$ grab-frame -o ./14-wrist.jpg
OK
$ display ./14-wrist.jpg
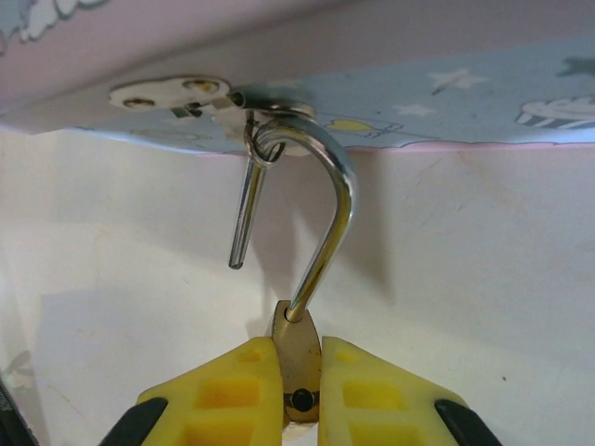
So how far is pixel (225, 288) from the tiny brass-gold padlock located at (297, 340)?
Pixel (225, 288) and the tiny brass-gold padlock located at (297, 340) sit about 59 millimeters from each other.
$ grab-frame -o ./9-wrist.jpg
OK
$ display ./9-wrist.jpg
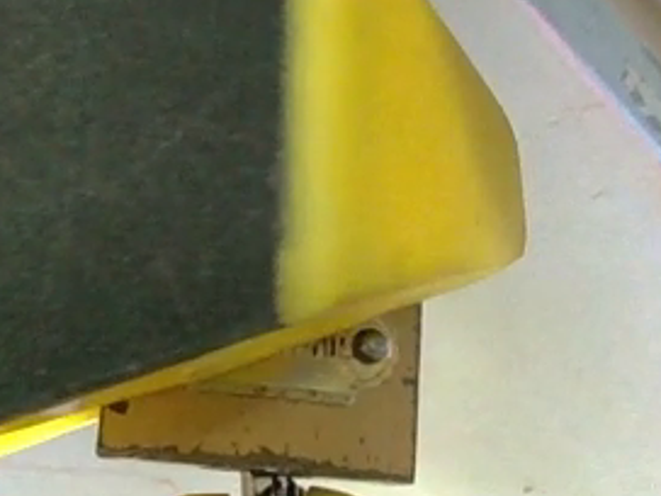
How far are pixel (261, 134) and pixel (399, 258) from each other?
Measured in 3D, the distance from pixel (261, 134) to pixel (399, 258) is 14 millimeters.
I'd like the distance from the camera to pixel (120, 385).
The distance between the lens and pixel (120, 385) is 58 millimeters.
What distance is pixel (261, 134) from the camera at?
Pixel (261, 134) is at a depth of 63 millimeters.
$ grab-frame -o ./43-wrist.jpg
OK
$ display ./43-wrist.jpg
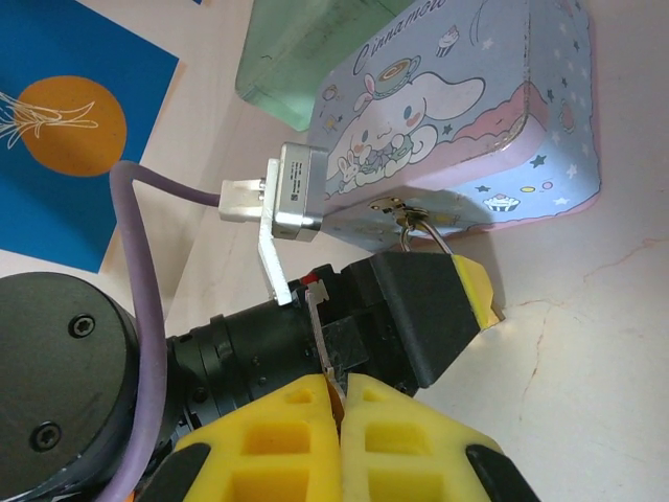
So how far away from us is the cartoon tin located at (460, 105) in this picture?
Relative to the camera, the cartoon tin located at (460, 105) sits at a depth of 186 millimeters.
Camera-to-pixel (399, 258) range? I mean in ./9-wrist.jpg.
Pixel (399, 258) lies at roughly 68 millimeters from the camera.
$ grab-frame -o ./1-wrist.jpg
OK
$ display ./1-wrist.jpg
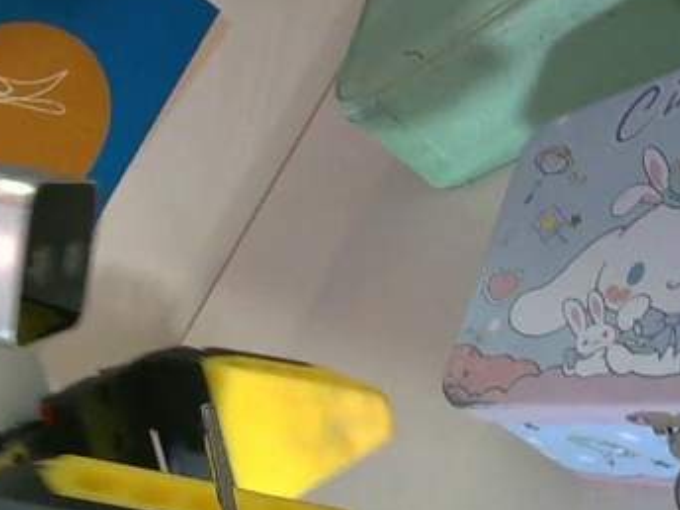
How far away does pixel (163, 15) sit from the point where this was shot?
The picture puts pixel (163, 15) at a depth of 784 millimeters.
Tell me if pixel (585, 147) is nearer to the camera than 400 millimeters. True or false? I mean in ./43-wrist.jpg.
true
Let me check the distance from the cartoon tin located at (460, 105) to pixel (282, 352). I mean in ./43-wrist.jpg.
Straight-line distance, the cartoon tin located at (460, 105) to pixel (282, 352): 136 millimeters.
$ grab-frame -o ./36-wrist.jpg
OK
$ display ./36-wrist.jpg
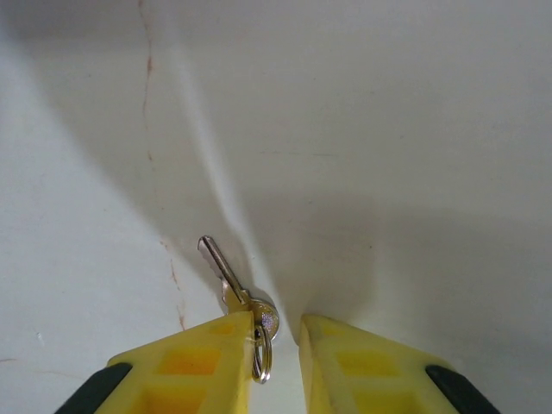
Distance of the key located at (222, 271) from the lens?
Seen from the camera, the key located at (222, 271) lies at a depth of 91 millimeters.
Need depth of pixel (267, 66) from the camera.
Along the camera's viewing axis, pixel (267, 66) is 76 millimeters out.
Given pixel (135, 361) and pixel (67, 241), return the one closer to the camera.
Comparing pixel (135, 361) with pixel (67, 241), the nearer to the camera is pixel (135, 361).
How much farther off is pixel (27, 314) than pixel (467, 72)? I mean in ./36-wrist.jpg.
The distance from the camera to pixel (27, 314) exceeds that to pixel (467, 72) by 51 millimeters.
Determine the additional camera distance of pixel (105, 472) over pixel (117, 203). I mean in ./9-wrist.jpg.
The additional distance from the camera to pixel (105, 472), beyond pixel (117, 203), is 92 millimeters.
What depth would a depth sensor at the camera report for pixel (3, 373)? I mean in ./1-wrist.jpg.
The distance from the camera to pixel (3, 373) is 201 millimeters.
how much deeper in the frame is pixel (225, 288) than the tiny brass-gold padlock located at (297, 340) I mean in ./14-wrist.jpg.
The difference in camera distance, pixel (225, 288) minus the tiny brass-gold padlock located at (297, 340), is 53 millimeters.
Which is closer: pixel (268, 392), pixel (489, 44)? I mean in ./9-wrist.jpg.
Of pixel (268, 392) and pixel (489, 44), the one in front from the camera's view is pixel (268, 392).
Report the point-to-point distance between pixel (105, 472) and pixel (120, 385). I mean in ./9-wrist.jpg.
The distance from pixel (105, 472) to pixel (120, 385) is 98 millimeters.
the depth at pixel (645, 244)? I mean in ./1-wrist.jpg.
Seen from the camera, pixel (645, 244) lies at a depth of 255 millimeters.
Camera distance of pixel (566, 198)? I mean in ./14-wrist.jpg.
The depth of pixel (566, 198) is 75 millimeters.
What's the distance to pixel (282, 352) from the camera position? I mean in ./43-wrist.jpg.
The distance between the lens and pixel (282, 352) is 173 millimeters.
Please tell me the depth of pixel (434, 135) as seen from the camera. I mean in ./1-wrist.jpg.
Relative to the camera, pixel (434, 135) sits at a depth of 471 millimeters.
